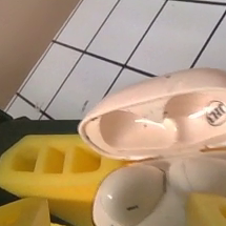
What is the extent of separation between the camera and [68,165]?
142 millimetres

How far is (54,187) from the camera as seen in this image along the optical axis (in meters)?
0.138

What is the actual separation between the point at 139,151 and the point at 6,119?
92 millimetres

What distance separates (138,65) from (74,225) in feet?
1.147

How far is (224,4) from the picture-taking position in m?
0.427

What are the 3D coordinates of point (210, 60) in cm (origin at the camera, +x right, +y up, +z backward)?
(9.5, 5.2, -40.2)

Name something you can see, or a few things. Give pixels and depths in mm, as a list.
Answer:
- raised lid (172, 115): 113 mm

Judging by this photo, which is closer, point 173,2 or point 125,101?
point 125,101

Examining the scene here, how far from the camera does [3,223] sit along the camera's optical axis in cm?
8.0

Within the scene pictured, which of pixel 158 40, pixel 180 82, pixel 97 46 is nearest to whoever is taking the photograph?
pixel 180 82

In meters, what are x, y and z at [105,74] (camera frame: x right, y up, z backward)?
(-0.009, 0.048, -0.510)

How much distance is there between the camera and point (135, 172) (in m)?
0.116

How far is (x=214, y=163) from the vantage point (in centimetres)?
10.8

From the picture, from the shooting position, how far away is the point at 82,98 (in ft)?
1.706

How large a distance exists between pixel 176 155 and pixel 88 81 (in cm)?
41.7

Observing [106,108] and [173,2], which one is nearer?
[106,108]

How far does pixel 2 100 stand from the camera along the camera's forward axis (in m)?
0.719

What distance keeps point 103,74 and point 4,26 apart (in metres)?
0.261
